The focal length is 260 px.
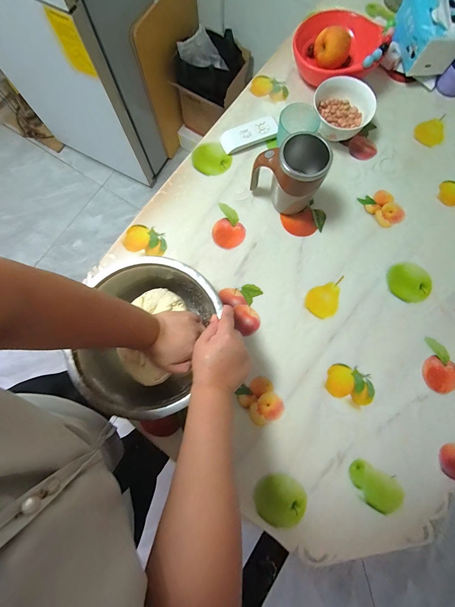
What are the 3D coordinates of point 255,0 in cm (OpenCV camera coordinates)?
(11.8, -128.9, 112.1)

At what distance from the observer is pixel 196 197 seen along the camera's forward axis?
58.2cm

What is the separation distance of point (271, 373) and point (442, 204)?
0.528m

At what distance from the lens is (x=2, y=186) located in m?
1.432

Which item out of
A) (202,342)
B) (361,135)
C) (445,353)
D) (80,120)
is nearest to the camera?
(202,342)

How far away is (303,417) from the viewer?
0.491 m

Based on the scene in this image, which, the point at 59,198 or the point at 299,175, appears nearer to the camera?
the point at 299,175

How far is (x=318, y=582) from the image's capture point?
46.72 inches

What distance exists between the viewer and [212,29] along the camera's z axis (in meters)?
1.151

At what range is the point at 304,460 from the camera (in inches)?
18.76

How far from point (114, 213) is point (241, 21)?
104.5 cm

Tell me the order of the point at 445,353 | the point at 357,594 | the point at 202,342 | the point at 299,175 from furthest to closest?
the point at 357,594 → the point at 445,353 → the point at 299,175 → the point at 202,342

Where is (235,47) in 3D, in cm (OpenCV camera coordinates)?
(3.6, -117.0, 120.4)

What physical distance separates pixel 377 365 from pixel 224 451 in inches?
14.18

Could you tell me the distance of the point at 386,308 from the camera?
0.532 meters

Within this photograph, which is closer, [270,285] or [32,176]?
[270,285]

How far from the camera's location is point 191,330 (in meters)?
0.448

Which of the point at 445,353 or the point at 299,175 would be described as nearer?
the point at 299,175

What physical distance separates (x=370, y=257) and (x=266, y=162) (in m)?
0.288

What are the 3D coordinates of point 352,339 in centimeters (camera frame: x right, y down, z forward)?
(24.6, 7.1, 51.8)

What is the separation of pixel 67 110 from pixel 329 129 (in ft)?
4.835

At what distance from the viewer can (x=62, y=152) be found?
1483 mm

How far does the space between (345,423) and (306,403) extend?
7.7 centimetres
